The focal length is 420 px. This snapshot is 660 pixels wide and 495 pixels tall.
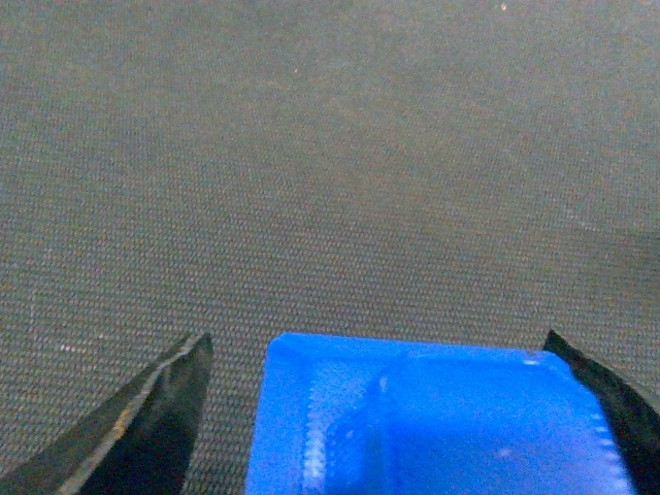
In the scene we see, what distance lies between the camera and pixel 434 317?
138 mm

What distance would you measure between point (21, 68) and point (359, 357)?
21.2cm

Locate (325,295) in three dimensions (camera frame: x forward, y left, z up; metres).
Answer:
(0.141, 0.005, -0.013)

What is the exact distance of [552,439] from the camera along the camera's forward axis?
6.1 cm

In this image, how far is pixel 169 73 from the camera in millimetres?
195

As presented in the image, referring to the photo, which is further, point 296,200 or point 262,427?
point 296,200

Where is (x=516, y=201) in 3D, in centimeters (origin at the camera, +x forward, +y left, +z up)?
(17.1, -7.2, 2.3)

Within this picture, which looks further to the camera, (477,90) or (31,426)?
(477,90)

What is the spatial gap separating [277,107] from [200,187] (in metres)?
0.056

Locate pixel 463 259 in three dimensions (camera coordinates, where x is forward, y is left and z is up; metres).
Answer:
(0.153, -0.045, -0.001)

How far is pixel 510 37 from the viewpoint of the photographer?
243 mm

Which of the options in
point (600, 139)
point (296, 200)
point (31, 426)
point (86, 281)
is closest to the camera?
point (31, 426)

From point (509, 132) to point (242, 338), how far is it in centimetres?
15.3

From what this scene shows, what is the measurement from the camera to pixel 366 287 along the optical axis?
0.470 ft

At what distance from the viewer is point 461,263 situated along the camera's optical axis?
15.1 cm

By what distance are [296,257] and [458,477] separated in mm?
102

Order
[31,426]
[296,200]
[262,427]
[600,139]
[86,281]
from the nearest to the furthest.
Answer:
[262,427]
[31,426]
[86,281]
[296,200]
[600,139]

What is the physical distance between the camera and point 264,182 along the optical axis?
0.166 metres

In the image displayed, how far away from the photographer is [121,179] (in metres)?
0.161

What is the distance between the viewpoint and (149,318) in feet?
0.435

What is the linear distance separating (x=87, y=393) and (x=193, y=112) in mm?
122

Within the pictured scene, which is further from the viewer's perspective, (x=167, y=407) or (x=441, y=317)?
(x=441, y=317)
